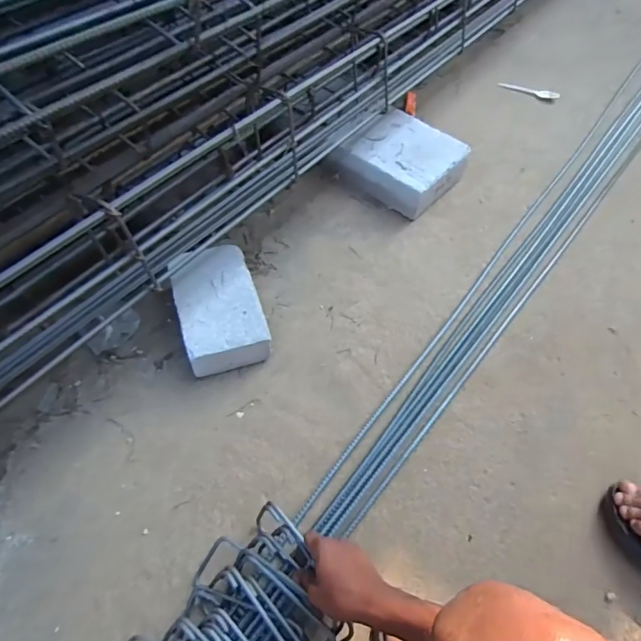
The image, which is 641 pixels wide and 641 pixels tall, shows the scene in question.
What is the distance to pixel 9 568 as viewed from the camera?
22.77 inches

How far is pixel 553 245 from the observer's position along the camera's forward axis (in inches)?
35.91

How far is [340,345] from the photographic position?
0.78 m

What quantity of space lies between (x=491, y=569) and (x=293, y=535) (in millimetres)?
269

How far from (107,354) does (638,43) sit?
165.3 centimetres

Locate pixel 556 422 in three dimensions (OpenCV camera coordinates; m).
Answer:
(0.371, 0.161, 0.721)

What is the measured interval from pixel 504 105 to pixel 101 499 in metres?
1.23

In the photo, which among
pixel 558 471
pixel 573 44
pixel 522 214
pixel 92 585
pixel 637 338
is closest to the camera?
pixel 92 585

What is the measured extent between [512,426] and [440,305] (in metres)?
0.24

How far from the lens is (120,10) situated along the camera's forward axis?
0.48 m

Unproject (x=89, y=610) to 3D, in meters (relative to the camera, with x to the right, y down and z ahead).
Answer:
(-0.276, 0.346, 0.560)

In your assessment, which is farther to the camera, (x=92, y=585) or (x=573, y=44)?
(x=573, y=44)

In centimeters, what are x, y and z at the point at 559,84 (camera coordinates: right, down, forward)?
(64.2, -63.4, 122.6)

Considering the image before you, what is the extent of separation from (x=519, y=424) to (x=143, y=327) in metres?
0.63

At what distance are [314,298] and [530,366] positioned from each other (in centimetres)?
38.8

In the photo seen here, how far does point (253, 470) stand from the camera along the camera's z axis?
661 millimetres

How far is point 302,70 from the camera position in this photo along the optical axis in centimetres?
86.3

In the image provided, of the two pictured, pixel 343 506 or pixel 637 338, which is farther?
pixel 637 338

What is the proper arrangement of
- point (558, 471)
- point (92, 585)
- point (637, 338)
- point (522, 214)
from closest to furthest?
point (92, 585), point (558, 471), point (637, 338), point (522, 214)

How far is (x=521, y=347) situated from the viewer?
2.606 feet

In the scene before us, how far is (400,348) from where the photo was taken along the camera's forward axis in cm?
77.9

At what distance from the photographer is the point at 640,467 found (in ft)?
2.21

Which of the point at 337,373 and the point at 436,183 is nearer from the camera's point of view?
the point at 337,373
